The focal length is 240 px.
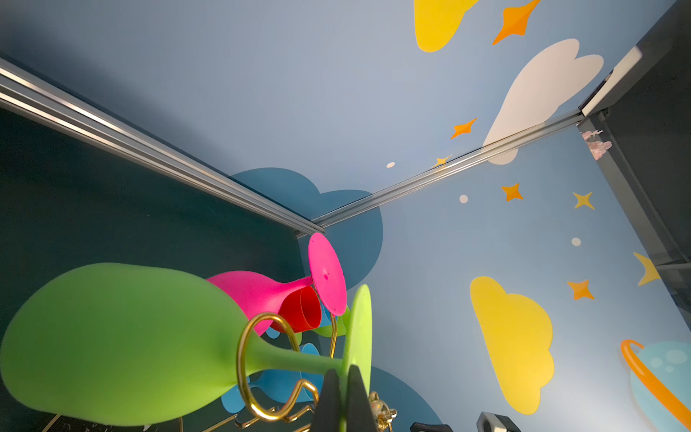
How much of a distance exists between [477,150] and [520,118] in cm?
12.5

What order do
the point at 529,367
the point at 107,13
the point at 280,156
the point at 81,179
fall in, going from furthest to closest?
1. the point at 529,367
2. the point at 280,156
3. the point at 81,179
4. the point at 107,13

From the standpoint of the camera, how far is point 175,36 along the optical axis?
0.271m

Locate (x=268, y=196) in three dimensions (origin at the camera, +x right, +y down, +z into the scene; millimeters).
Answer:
(-198, -112, 669)

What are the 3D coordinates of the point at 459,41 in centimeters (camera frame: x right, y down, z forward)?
(18.3, -28.4, 37.3)

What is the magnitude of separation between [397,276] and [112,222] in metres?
0.708

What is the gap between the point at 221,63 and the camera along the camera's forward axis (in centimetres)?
31.1

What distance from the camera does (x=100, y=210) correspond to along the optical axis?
32.8 cm

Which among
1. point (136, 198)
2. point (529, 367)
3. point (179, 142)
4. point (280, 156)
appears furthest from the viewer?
point (529, 367)

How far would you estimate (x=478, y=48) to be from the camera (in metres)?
0.393

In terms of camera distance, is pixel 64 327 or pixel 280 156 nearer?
pixel 64 327

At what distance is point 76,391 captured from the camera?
0.096 meters

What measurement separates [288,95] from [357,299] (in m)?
0.370

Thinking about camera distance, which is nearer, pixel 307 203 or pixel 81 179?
pixel 81 179

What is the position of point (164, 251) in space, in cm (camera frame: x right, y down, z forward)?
(-28.9, 1.6, 39.9)

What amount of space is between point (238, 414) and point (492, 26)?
0.728 metres

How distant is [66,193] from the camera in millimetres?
300

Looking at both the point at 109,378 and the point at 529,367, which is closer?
the point at 109,378

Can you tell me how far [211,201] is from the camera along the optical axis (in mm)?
526

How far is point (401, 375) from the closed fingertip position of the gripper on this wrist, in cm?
78.7

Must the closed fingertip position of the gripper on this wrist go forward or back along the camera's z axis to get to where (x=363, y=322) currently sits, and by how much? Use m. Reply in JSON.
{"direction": "forward", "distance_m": 0.029}

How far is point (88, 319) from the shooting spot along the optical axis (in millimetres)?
99

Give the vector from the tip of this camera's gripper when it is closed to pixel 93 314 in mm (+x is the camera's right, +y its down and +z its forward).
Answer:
(-101, -23, 6)

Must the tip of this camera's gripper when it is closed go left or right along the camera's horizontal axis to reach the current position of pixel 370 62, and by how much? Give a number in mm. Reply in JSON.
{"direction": "right", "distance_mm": 46}

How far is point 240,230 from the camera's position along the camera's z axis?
1.943 ft

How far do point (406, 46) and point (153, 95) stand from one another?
361mm

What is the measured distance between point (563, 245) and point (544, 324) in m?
0.209
